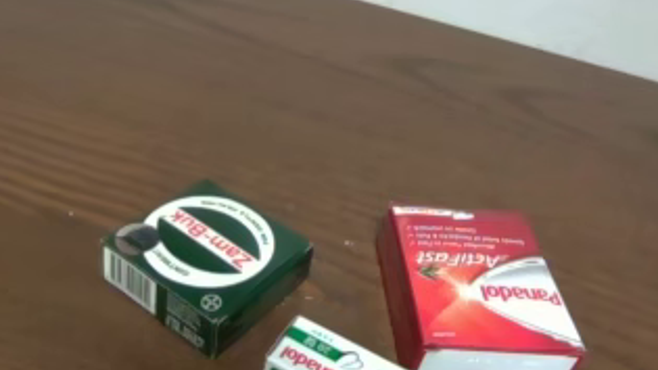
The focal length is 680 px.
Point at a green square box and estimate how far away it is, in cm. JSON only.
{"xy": [205, 262], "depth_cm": 27.9}
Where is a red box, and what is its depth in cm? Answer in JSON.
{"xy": [479, 314], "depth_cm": 28.2}
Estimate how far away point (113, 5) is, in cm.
49.8
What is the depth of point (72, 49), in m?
0.44
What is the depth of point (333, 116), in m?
0.44
